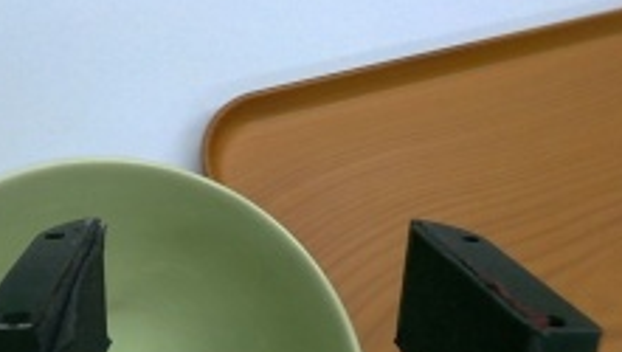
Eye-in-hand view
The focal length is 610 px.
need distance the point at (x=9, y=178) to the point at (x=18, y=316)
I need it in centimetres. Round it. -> about 9 centimeters
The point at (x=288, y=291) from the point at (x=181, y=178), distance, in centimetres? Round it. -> about 4 centimeters
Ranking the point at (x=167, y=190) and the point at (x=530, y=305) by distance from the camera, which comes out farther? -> the point at (x=167, y=190)
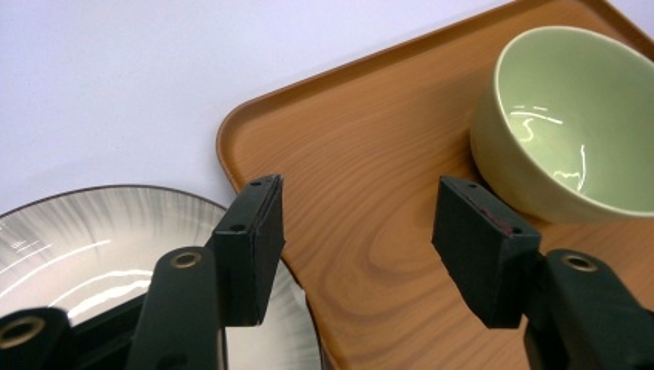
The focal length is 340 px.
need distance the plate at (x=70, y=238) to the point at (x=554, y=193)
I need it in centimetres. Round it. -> about 24 centimeters
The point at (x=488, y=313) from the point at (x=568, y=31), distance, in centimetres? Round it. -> about 21 centimeters
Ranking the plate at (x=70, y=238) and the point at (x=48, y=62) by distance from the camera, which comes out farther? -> the point at (x=48, y=62)
